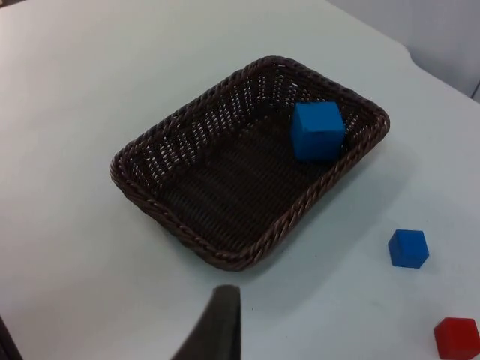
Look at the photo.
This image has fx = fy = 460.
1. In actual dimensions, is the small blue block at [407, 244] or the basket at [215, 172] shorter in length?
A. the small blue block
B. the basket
A.
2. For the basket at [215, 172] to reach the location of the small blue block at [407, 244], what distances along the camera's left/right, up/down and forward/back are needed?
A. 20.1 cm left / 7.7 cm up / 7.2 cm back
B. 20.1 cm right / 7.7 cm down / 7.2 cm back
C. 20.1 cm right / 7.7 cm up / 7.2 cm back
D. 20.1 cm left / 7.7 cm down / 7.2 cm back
B.
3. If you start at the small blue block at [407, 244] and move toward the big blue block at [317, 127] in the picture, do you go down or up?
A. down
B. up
B.
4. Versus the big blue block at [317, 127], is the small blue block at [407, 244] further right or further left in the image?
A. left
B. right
B.
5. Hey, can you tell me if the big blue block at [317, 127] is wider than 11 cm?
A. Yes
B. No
B.
